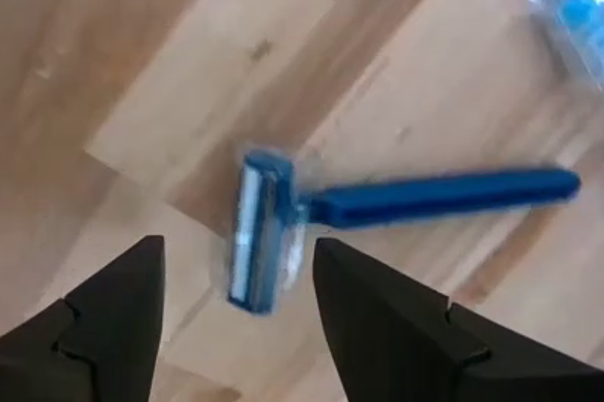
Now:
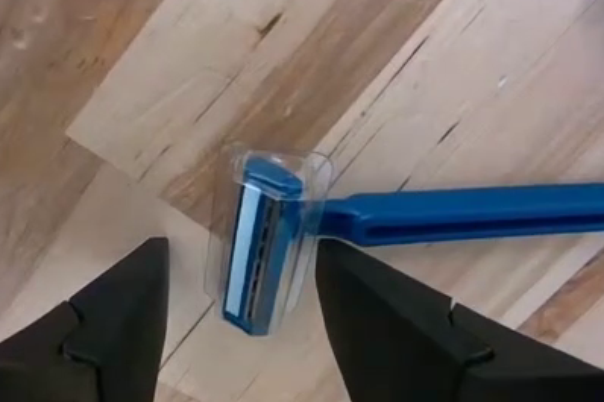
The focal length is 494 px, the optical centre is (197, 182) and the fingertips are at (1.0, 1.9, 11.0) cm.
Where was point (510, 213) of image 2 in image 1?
[454, 198]
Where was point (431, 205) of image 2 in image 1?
[393, 193]
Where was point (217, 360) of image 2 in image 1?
[218, 337]
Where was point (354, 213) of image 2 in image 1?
[333, 202]
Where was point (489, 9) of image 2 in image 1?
[438, 32]
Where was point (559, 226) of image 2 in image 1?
[490, 206]
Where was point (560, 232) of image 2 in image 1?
[490, 210]
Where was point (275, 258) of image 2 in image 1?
[272, 242]
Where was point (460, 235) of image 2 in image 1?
[415, 217]
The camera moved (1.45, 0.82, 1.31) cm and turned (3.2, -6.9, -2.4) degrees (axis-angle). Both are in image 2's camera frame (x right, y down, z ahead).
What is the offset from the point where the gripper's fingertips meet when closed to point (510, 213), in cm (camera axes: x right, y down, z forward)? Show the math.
Same point in image 1: (454, 198)
Lens distortion: small
Without the rotation = (454, 198) rotated by (-3.2, 6.9, 2.4) degrees = (535, 241)
Shift in y = 241 − 213 = 28 px
Pixels from centre = 241 − 182 = 59 px
Depth = (focal length × move down − pixels from centre × move ahead) ÷ shift = (494 × 0.82 − 59 × 1.31) ÷ 28 = (405.08 − 77.29) ÷ 28 = 327.79 ÷ 28 = 11.7 cm
Right of the camera = (x − centre x) × depth ÷ focal length = (510 − 197) × 11.7 ÷ 494 = 7.4 cm
Down from the camera = (y − centre y) × depth ÷ focal length = (213 − 182) × 11.7 ÷ 494 = 0.7 cm
Offset = (right, down, depth) − fingertips = (7.4, 0.7, 11.7) − (1.0, 1.9, 11.0) = (6.4, -1.2, 0.7) cm
Between the fingers? no
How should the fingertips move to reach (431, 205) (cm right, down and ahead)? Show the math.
Same point in image 1: (393, 193)
Lens distortion: small
Without the rotation = (393, 193) rotated by (-3.2, 6.9, 2.4) degrees = (465, 232)
Shift in x = 465 − 431 = 34 px
Pixels from centre = 465 − 197 = 268 px
Depth = (focal length × move right − pixels from centre × move ahead) ÷ shift = (494 × 1.45 − 268 × 1.31) ÷ 34 = (716.3 − 351.08) ÷ 34 = 365.22 ÷ 34 = 10.7 cm
Right of the camera = (x − centre x) × depth ÷ focal length = (431 − 197) × 10.7 ÷ 494 = 5.1 cm
Down from the camera = (y − centre y) × depth ÷ focal length = (205 − 182) × 10.7 ÷ 494 = 0.5 cm
Offset = (right, down, depth) − fingertips = (5.1, 0.5, 10.7) − (1.0, 1.9, 11.0) = (4.1, -1.4, -0.3) cm
Between the fingers? maybe
